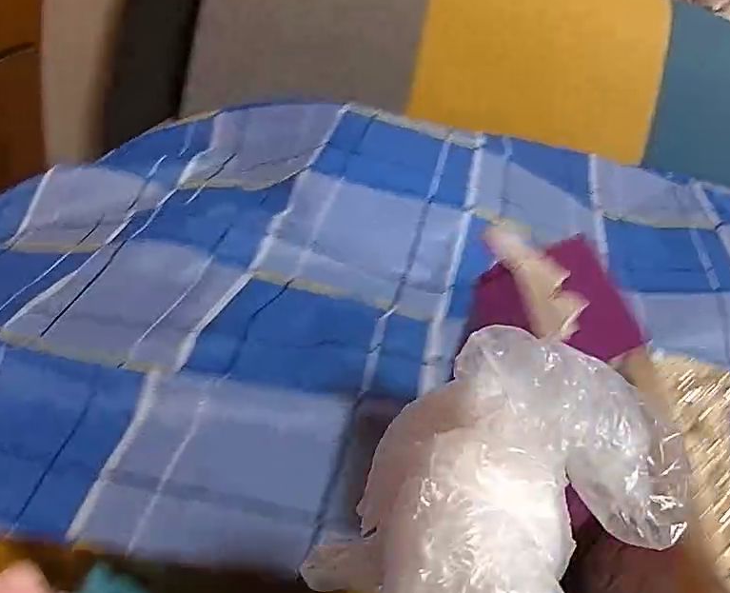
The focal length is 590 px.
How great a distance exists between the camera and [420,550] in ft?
0.295

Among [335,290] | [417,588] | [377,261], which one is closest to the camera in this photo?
[417,588]

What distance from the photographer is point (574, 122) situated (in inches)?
33.90

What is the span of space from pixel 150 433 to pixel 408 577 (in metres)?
0.285

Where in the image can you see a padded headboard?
(534, 41)

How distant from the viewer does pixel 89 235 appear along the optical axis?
1.888ft

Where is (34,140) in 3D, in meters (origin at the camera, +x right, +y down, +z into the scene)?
(-0.798, -0.421, 1.227)

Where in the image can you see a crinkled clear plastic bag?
(486, 526)

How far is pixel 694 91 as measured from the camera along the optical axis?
822 mm

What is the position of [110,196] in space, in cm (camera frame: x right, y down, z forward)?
(-29.8, -13.0, 63.9)

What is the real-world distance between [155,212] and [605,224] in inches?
21.14

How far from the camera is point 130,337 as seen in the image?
41.6 cm

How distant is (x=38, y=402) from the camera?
1.149ft

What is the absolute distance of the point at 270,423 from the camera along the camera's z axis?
1.120 feet

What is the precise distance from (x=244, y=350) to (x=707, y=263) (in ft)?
1.796

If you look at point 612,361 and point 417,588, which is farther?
point 612,361

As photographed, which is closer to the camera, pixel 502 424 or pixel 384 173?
pixel 502 424

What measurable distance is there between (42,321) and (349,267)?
0.272 m

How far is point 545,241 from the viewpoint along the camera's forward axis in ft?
2.012
